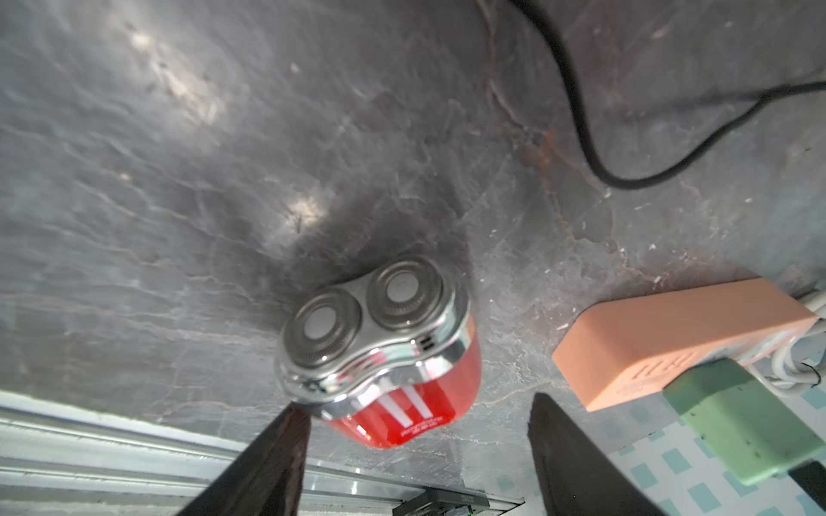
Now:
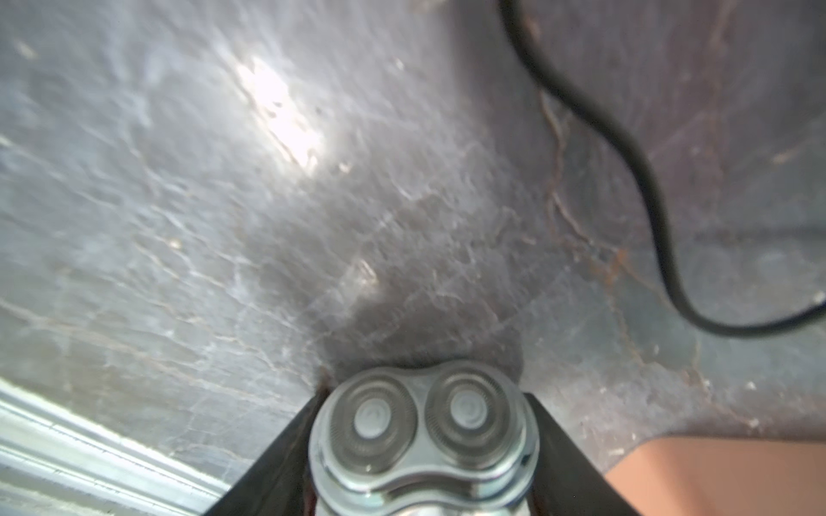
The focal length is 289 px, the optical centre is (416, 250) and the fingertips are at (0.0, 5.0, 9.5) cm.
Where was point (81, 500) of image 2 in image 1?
[64, 497]
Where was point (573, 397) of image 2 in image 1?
[525, 282]
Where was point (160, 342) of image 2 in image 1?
[126, 295]
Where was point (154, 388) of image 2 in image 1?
[128, 349]
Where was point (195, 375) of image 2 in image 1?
[171, 325]
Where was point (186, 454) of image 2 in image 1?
[175, 417]
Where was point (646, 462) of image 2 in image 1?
[585, 327]
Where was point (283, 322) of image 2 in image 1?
[257, 250]
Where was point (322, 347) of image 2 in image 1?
[299, 271]
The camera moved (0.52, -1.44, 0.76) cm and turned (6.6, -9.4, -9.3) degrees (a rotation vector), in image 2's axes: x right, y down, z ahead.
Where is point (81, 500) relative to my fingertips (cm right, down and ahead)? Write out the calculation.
Same point in image 1: (64, 497)
Lens distortion: small
Corrected for the turn = (64, 497) rotated by (-6.6, 9.4, 9.3) degrees = (107, 455)
Parallax in y = 455 - 500 = -45 px
Pixels from centre = 455 - 250 = 205 px
Depth = (focal length × move down - pixels from centre × move ahead) / parallax = (289 × (-1.44) - 205 × 0.76) / (-45) = (-416.16 - 155.8) / (-45) = -571.96 / (-45) = 12.7 cm
Right of the camera ≈ -14.8 cm
Down from the camera ≈ 10.3 cm
Offset = (right, down, depth) - fingertips = (-14.8, 10.3, 12.7) - (0.0, 5.0, 9.5) = (-14.8, 5.3, 3.2) cm
Would the fingertips close on that exact spot? no
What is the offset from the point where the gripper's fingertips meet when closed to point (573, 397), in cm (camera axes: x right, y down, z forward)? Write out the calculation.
Same point in image 1: (525, 282)
Lens distortion: small, but non-square pixels can throw off triangulation
Estimated depth ≈ 10.3 cm
Right of the camera ≈ 5.6 cm
Down from the camera ≈ 4.9 cm
Offset = (right, down, depth) - fingertips = (5.6, 4.9, 10.3) - (0.0, 5.0, 9.5) = (5.6, -0.1, 0.8) cm
Would the fingertips close on that exact spot? no
